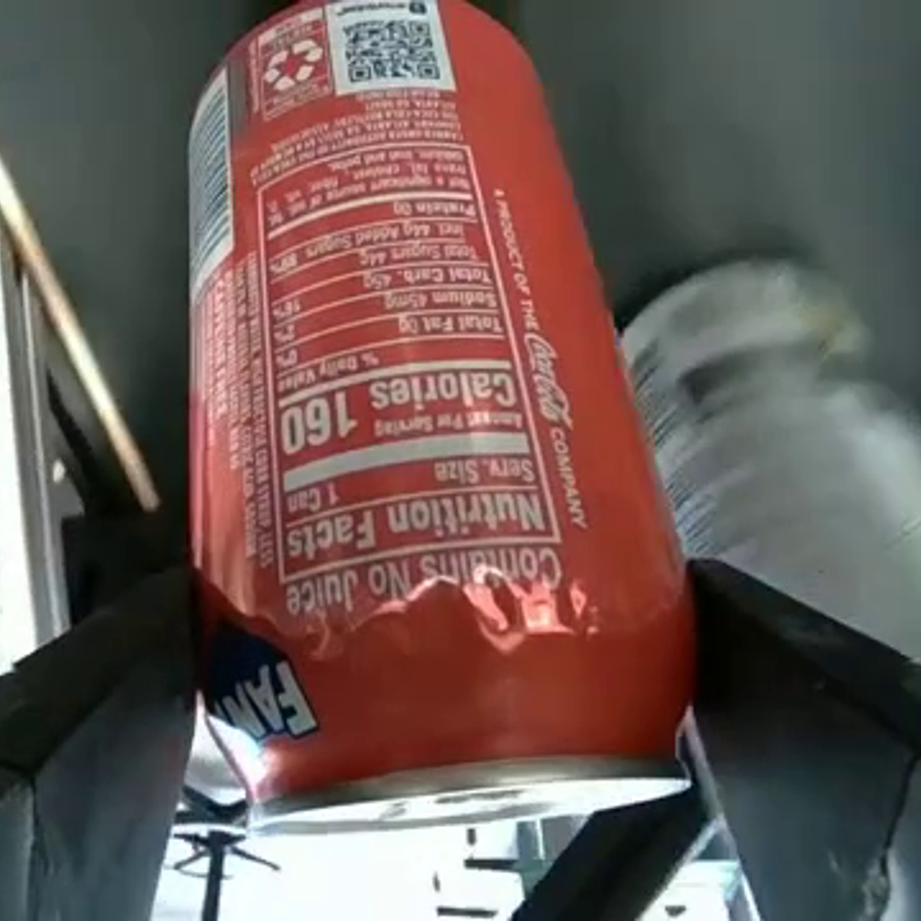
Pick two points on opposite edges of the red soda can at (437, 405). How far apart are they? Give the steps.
Physical size ≈ 5.5 cm
Opposite edges: (190, 432), (628, 385)
Apparent size = √((628 - 190)² + (432 - 385)²) = 441 px
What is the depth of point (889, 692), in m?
0.071
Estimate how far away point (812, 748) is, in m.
0.072
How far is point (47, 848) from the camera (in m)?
0.064
